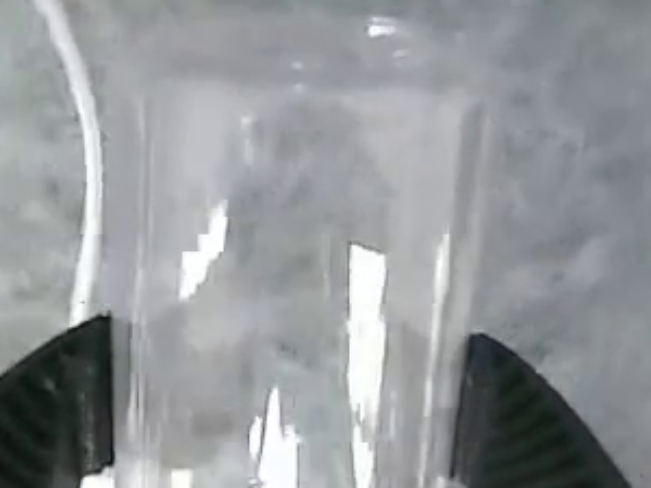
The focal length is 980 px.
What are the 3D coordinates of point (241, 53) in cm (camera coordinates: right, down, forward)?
(-1.4, -3.3, 16.5)

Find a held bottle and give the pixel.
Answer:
[278, 178]

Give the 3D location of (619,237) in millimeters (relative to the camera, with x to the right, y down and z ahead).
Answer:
(57, -1, 197)

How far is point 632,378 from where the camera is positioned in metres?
0.21

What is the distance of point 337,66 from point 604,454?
0.08 meters

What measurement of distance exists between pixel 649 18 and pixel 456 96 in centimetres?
3.5

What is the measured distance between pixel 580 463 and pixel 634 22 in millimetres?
94

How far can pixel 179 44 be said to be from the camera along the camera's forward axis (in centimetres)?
16.9

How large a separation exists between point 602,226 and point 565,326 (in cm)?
2.3

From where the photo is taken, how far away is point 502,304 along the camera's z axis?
203 mm

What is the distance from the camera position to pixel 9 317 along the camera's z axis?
19.6 centimetres

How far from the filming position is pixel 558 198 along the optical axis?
0.19 metres

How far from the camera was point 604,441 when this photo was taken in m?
0.22

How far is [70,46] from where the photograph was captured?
0.17 m

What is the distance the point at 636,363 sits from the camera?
212mm
